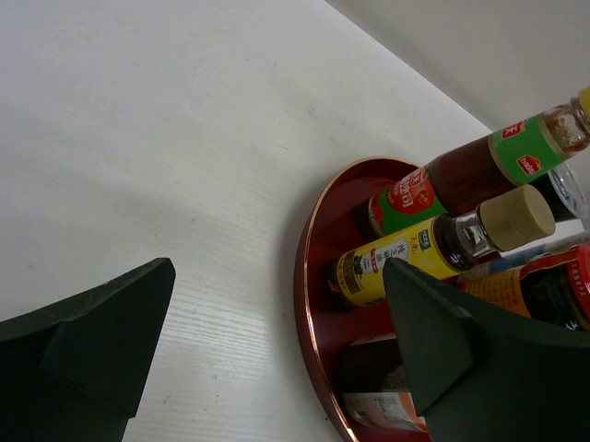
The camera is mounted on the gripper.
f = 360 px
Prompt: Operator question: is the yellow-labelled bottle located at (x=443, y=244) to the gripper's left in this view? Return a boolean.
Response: false

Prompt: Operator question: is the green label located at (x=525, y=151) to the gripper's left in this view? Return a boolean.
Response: false

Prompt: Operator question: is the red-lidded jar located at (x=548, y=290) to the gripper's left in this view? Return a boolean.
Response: false

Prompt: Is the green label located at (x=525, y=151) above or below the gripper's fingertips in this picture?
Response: The green label located at (x=525, y=151) appears above the gripper's fingertips in the picture.

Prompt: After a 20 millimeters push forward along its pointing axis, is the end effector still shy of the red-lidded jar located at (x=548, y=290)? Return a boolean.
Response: true

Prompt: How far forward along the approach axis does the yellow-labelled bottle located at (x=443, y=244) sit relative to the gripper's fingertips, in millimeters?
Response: That'd be 40 millimeters.

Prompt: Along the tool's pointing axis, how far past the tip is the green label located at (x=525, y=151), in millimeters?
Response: 95 millimeters or so.

